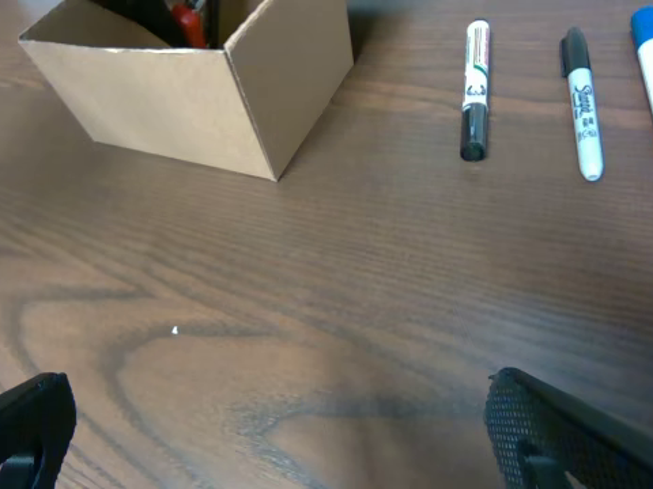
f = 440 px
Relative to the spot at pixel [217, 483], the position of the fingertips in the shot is higher.
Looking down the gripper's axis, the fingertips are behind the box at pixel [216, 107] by 20 cm.
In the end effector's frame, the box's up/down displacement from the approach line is 4 cm up.
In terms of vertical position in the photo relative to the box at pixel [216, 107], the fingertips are further down.
